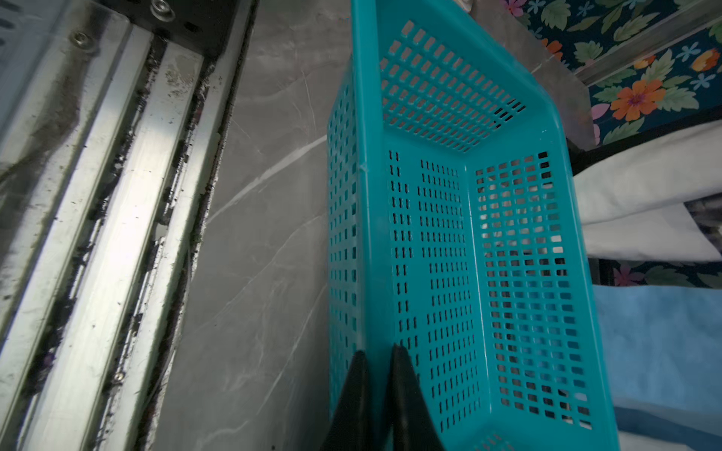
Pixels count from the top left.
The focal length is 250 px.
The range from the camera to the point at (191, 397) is 15.6 cm.
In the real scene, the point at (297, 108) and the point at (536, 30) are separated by 64.4 cm, point to point.
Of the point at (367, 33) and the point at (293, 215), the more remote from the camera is the point at (293, 215).
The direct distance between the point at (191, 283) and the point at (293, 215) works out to 8.0 cm.
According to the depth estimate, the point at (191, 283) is 16.7 cm from the camera.
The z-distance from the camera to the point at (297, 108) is 22.7 cm.
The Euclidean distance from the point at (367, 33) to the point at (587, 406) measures 29.9 cm.
